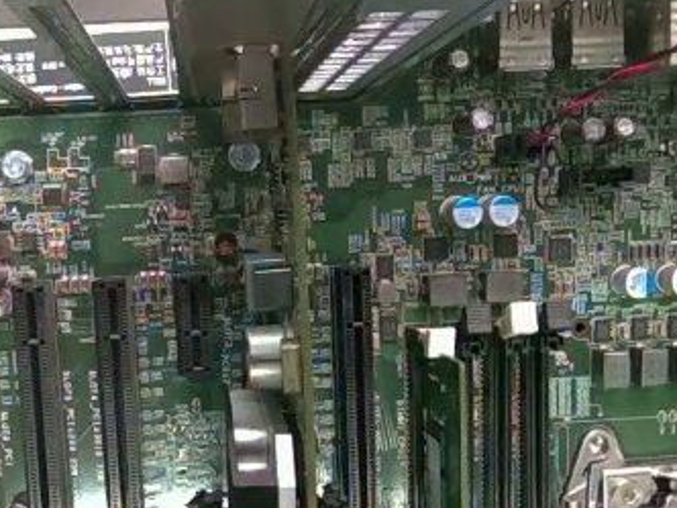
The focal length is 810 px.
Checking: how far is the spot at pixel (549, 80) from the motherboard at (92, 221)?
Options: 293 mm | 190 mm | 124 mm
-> 124 mm
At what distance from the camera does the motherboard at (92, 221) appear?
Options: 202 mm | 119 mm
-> 202 mm
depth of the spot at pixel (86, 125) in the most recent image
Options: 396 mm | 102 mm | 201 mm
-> 201 mm
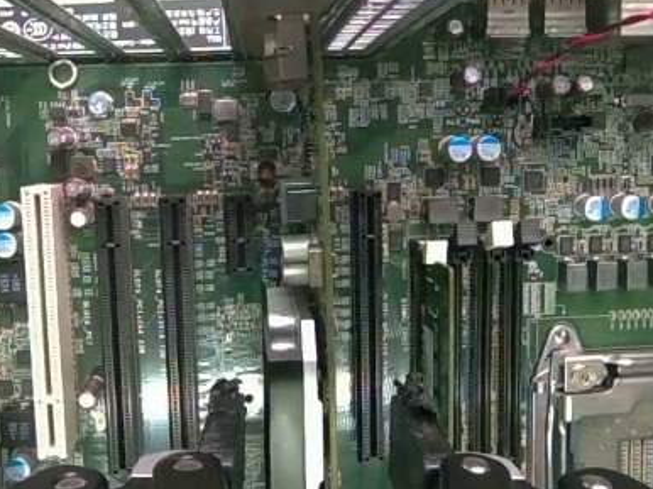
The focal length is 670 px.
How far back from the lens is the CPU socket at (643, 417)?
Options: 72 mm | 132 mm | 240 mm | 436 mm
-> 240 mm
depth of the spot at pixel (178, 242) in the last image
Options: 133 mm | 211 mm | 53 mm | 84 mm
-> 211 mm
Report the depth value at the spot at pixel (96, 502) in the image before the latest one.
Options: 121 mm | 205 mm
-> 205 mm
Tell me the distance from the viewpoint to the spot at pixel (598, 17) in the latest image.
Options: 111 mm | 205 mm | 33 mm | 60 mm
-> 205 mm
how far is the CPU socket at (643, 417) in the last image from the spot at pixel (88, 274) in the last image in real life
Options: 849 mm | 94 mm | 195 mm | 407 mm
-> 195 mm
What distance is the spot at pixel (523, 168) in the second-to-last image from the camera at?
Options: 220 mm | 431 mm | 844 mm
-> 220 mm
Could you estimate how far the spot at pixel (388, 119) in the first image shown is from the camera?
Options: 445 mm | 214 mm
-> 214 mm
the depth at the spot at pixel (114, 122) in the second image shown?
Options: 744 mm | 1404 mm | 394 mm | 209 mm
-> 209 mm
